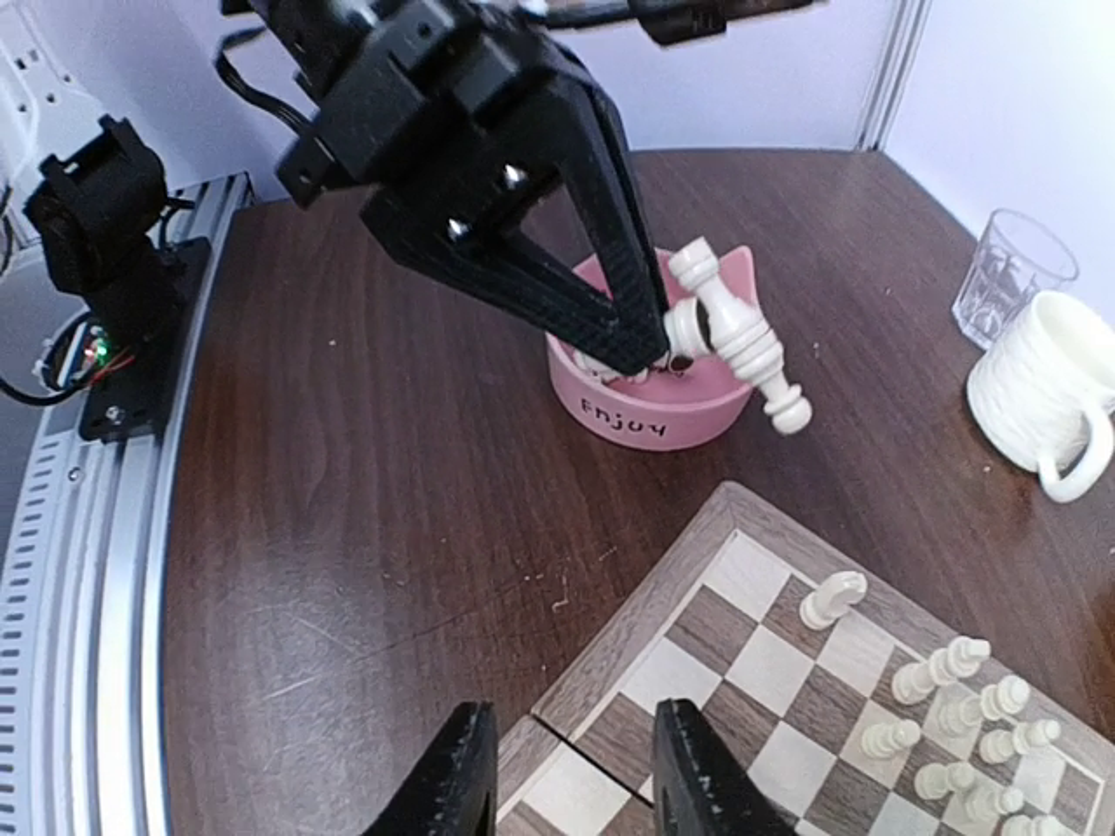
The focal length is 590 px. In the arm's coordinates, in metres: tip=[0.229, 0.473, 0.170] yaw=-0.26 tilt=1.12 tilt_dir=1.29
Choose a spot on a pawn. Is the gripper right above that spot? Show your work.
Pawn: at (884, 739)
Where the gripper would land: (560, 786)
Gap right in the picture: about 0.129 m
Gap up in the picture: about 0.004 m
Picture right, in the arm's axes = (cos(yaw), sin(yaw)) = (cos(-0.26), sin(-0.26)) = (0.966, -0.257)
Picture up, in the arm's axes = (-sin(yaw), cos(yaw)) = (0.257, 0.966)
Move = gap right * picture right + gap up * picture up = 0.129 * (0.966, -0.257) + 0.004 * (0.257, 0.966) = (0.126, -0.029) m
New position = tip + move = (0.229, 0.473) + (0.126, -0.029) = (0.355, 0.444) m
Length of the move = sqrt(0.126^2 + (-0.029)^2) = 0.129 m
Lined up (within 0.02 m)? 0.129 >= 0.02, so no
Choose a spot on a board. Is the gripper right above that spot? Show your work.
Board: at (709, 634)
Where the gripper would land: (560, 786)
Gap right in the picture: about 0.061 m
Gap up in the picture: about 0.061 m
Picture right, in the arm's axes = (cos(yaw), sin(yaw)) = (cos(-0.26), sin(-0.26)) = (0.966, -0.257)
Picture up, in the arm's axes = (-sin(yaw), cos(yaw)) = (0.257, 0.966)
Move = gap right * picture right + gap up * picture up = 0.061 * (0.966, -0.257) + 0.061 * (0.257, 0.966) = (0.075, 0.043) m
New position = tip + move = (0.229, 0.473) + (0.075, 0.043) = (0.304, 0.516) m
Length of the move = sqrt(0.075^2 + 0.043^2) = 0.086 m
Lined up (within 0.02 m)? 0.086 >= 0.02, so no
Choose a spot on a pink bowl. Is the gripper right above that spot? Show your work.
Pink bowl: at (671, 410)
Where the gripper would land: (560, 786)
Gap right in the picture: about 0.053 m
Gap up in the picture: about 0.167 m
Picture right, in the arm's axes = (cos(yaw), sin(yaw)) = (cos(-0.26), sin(-0.26)) = (0.966, -0.257)
Picture up, in the arm's axes = (-sin(yaw), cos(yaw)) = (0.257, 0.966)
Move = gap right * picture right + gap up * picture up = 0.053 * (0.966, -0.257) + 0.167 * (0.257, 0.966) = (0.094, 0.148) m
New position = tip + move = (0.229, 0.473) + (0.094, 0.148) = (0.323, 0.621) m
Length of the move = sqrt(0.094^2 + 0.148^2) = 0.175 m
Lined up (within 0.02 m)? 0.175 >= 0.02, so no
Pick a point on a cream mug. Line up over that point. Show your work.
Cream mug: at (1042, 384)
Where the gripper would land: (560, 786)
Gap right in the picture: about 0.291 m
Gap up in the picture: about 0.175 m
Picture right, in the arm's axes = (cos(yaw), sin(yaw)) = (cos(-0.26), sin(-0.26)) = (0.966, -0.257)
Picture up, in the arm's axes = (-sin(yaw), cos(yaw)) = (0.257, 0.966)
Move = gap right * picture right + gap up * picture up = 0.291 * (0.966, -0.257) + 0.175 * (0.257, 0.966) = (0.326, 0.094) m
New position = tip + move = (0.229, 0.473) + (0.326, 0.094) = (0.555, 0.567) m
Length of the move = sqrt(0.326^2 + 0.094^2) = 0.339 m
Lined up to begin with (within 0.02 m)? 0.339 >= 0.02, so no
